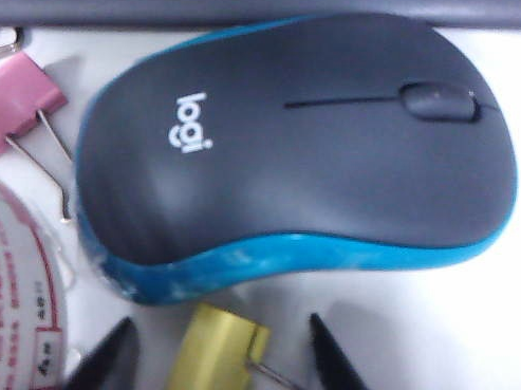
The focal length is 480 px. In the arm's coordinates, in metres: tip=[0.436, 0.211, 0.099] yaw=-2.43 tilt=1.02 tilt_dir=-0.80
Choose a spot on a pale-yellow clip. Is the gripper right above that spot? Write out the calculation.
Pale-yellow clip: at (218, 348)
Where the gripper would land: (226, 321)
Offset right in the picture ≈ -0.001 m
Offset up in the picture ≈ -0.004 m
Picture right, in the arm's axes = (cos(yaw), sin(yaw)) = (cos(-2.43), sin(-2.43)) = (-0.757, -0.653)
Picture up, in the arm's axes = (-sin(yaw), cos(yaw)) = (0.653, -0.757)
Move = offset right × picture right + offset up × picture up = -0.001 × (-0.757, -0.653) + (-0.004) × (0.653, -0.757) = (-0.002, 0.004) m
Target = tip + move = (0.436, 0.211) + (-0.002, 0.004) = (0.434, 0.215) m
Distance to move = √((-0.002)² + 0.004²) = 0.004 m
Lined up (within 0.02 m)? 0.004 < 0.02, so yes
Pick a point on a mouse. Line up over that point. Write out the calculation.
Mouse: at (297, 158)
Where the gripper would land: (226, 321)
Offset right in the picture ≈ 0.016 m
Offset up in the picture ≈ 0.025 m
Picture right, in the arm's axes = (cos(yaw), sin(yaw)) = (cos(-2.43), sin(-2.43)) = (-0.757, -0.653)
Picture up, in the arm's axes = (-sin(yaw), cos(yaw)) = (0.653, -0.757)
Move = offset right × picture right + offset up × picture up = 0.016 × (-0.757, -0.653) + 0.025 × (0.653, -0.757) = (0.004, -0.029) m
Target = tip + move = (0.436, 0.211) + (0.004, -0.029) = (0.440, 0.182) m
Distance to move = √(0.004² + (-0.029)²) = 0.029 m
Lined up before the move (within 0.02 m)? 0.029 ≥ 0.02, so no
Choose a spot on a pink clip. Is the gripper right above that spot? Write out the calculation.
Pink clip: at (4, 105)
Where the gripper would land: (226, 321)
Offset right in the picture ≈ -0.063 m
Offset up in the picture ≈ 0.053 m
Picture right, in the arm's axes = (cos(yaw), sin(yaw)) = (cos(-2.43), sin(-2.43)) = (-0.757, -0.653)
Picture up, in the arm's axes = (-sin(yaw), cos(yaw)) = (0.653, -0.757)
Move = offset right × picture right + offset up × picture up = -0.063 × (-0.757, -0.653) + 0.053 × (0.653, -0.757) = (0.082, 0.001) m
Target = tip + move = (0.436, 0.211) + (0.082, 0.001) = (0.518, 0.212) m
Distance to move = √(0.082² + 0.001²) = 0.082 m
Lined up (within 0.02 m)? 0.082 ≥ 0.02, so no
